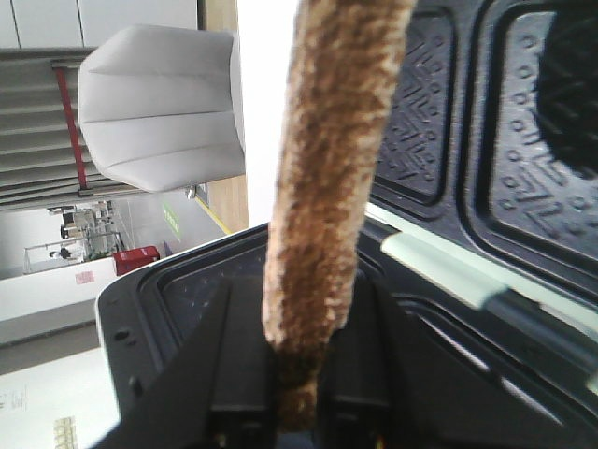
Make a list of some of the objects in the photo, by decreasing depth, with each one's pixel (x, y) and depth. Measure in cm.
white chair: [161, 108]; 139.2 cm
black plastic tray: [490, 147]; 22.1 cm
black plastic tray: [477, 373]; 19.3 cm

